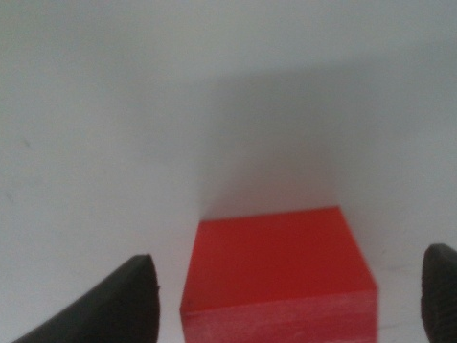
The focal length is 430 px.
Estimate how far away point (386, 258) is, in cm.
16.4
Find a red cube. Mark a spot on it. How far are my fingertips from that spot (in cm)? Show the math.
Where the fingertips would meet: pixel (294, 285), depth ≈ 11.9 cm
Red cube: pixel (277, 264), depth ≈ 12.0 cm
Ahead = object depth − fingertip depth = 12.0 − 11.9 = 0.1 cm
Right of the fingertips ≈ -0.5 cm
Down from the fingertips ≈ -0.6 cm
Straight-line distance = √(ahead² + right² + down²) = √(0.1² + (-0.5)² + (-0.6)²) = 0.8 cm
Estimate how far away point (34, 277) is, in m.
0.144
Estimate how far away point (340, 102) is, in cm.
14.4
